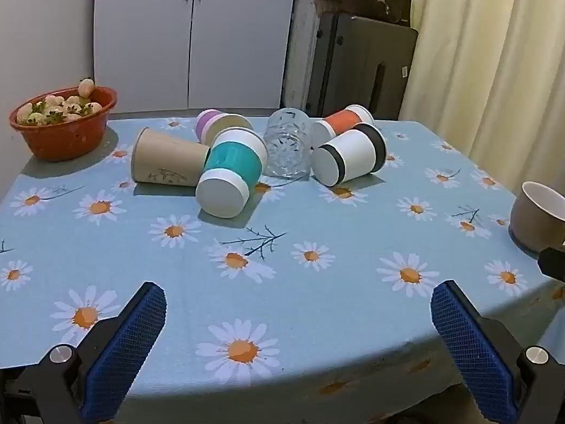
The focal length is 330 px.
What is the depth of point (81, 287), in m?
0.24
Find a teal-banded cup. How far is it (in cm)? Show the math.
Location: (234, 166)
Opposite edges: (205, 163), (256, 182)
Apparent size = √((256 − 205)² + (182 − 163)²) = 54 px
Physical size ≈ 6.0 cm
Distance from the camera = focal length × physical size ÷ apparent size = 330 × 6.0 ÷ 54 = 36.7 cm
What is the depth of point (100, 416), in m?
0.05
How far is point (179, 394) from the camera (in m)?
0.19
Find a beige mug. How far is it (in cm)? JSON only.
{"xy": [542, 214], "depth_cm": 34.1}
